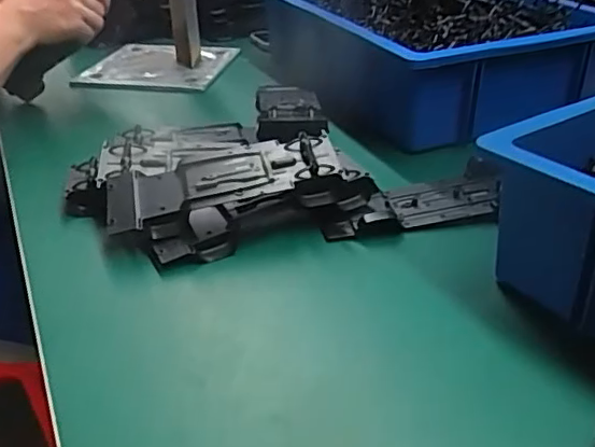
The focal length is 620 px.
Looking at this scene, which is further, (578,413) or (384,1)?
(384,1)

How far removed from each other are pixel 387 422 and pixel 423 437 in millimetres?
21

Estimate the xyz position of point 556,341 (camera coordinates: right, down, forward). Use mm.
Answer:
(168, 77, 402)

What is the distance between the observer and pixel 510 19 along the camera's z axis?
2.502 feet

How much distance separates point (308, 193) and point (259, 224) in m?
0.049

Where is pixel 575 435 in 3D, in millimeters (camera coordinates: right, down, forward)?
(151, 115, 337)

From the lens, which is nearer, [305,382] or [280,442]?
[280,442]

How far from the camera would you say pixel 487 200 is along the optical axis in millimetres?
551

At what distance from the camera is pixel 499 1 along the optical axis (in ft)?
2.692

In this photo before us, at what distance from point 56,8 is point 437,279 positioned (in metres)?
0.542

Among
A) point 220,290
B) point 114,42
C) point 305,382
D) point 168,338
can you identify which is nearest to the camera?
point 305,382

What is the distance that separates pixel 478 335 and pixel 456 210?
0.166 meters

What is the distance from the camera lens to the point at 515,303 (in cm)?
44.1

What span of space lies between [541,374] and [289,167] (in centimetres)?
25.7

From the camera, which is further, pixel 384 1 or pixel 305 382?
pixel 384 1

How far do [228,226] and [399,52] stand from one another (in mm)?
253

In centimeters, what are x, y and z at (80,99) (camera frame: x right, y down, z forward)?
(-31.1, -17.7, 89.4)

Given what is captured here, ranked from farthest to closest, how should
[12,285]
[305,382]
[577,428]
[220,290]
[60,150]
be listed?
[12,285] → [60,150] → [220,290] → [305,382] → [577,428]

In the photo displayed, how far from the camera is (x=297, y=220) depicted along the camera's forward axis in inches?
21.03

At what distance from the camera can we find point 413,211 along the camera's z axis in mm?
554

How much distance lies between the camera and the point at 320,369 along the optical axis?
0.393 meters

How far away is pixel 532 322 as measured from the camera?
0.421 m

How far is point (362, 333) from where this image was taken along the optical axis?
0.417 meters
